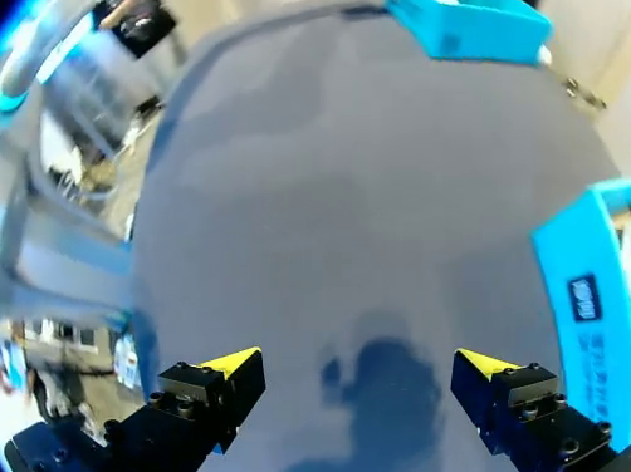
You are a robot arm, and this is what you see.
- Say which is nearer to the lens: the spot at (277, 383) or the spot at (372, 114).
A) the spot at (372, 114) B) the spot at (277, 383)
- B
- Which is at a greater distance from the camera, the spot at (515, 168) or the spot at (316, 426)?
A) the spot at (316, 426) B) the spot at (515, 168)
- B
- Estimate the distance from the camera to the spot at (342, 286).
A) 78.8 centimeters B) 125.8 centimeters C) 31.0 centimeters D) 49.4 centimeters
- C
